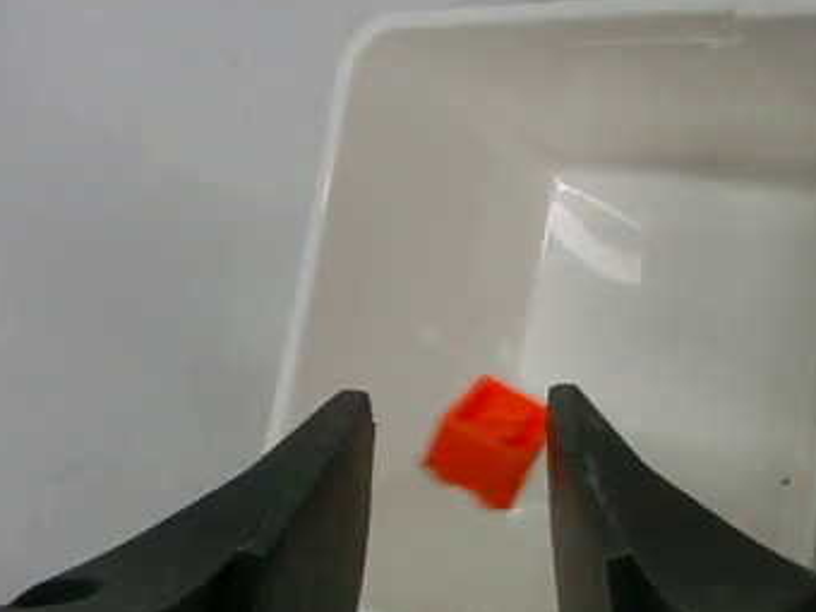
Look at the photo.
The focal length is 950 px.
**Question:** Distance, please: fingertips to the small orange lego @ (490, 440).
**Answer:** 0.7 centimeters in a straight line.

